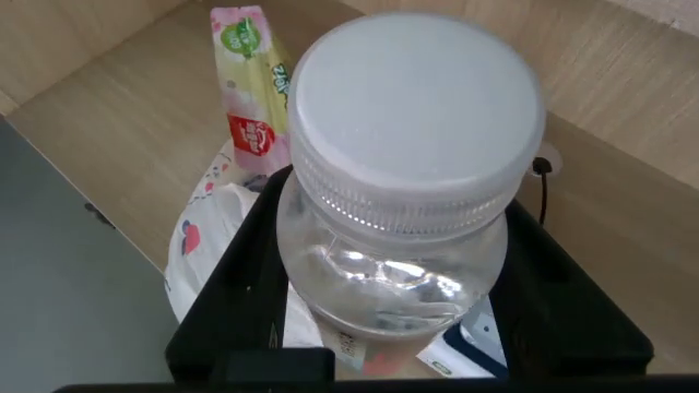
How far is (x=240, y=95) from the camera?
0.289 m

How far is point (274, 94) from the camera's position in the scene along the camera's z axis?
11.61 inches

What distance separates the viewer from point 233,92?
0.953ft
